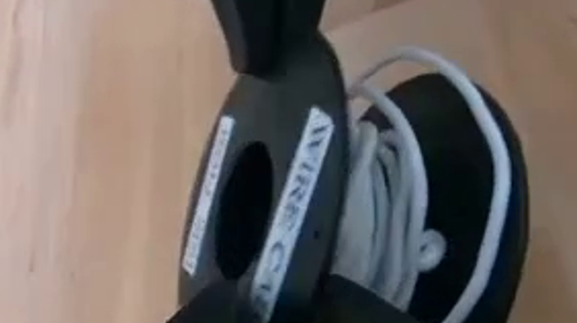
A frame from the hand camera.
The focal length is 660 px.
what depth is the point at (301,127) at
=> Somewhere near 0.106 meters.
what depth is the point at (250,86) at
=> Somewhere near 0.128 meters.
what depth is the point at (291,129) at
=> Somewhere near 0.108 meters.
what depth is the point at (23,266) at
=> Somewhere near 0.210 meters.
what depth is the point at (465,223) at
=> Somewhere near 0.115 meters.
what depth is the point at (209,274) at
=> Somewhere near 0.122 meters.
